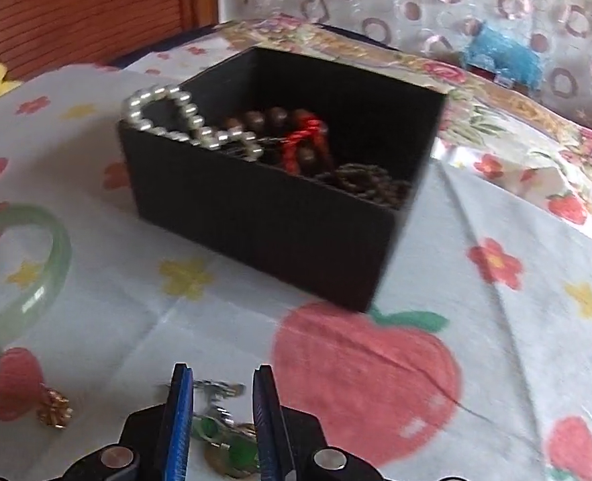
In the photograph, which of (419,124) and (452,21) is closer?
(419,124)

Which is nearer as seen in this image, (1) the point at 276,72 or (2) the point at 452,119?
(1) the point at 276,72

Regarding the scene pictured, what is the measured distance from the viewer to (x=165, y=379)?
143 millimetres

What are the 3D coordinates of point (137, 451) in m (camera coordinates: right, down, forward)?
(-0.032, 0.044, 0.073)

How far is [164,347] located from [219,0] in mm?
2379

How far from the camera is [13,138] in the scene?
0.866 feet

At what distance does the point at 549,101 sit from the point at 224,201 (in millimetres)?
2019

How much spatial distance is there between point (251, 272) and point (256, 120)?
0.092 m

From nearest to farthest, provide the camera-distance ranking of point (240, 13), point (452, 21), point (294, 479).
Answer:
point (294, 479) → point (452, 21) → point (240, 13)

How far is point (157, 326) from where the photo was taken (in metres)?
0.159

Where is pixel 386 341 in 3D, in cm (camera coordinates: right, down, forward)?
(3.8, 4.1, 16.5)

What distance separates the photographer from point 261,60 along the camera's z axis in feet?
0.813

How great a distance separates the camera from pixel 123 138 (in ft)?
0.554

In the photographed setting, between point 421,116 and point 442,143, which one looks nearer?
point 421,116

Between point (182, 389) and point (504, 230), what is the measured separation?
0.206 m

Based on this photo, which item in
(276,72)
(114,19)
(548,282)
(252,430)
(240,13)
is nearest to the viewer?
(252,430)

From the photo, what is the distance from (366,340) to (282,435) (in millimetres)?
85

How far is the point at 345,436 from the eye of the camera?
0.134m

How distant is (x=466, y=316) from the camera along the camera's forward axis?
0.178m

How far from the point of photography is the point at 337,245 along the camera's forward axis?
15.4 cm

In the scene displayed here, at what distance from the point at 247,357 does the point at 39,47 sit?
0.958 meters

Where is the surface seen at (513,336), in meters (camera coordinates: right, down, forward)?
(0.105, 0.042, 0.172)

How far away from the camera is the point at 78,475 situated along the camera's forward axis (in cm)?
6.0
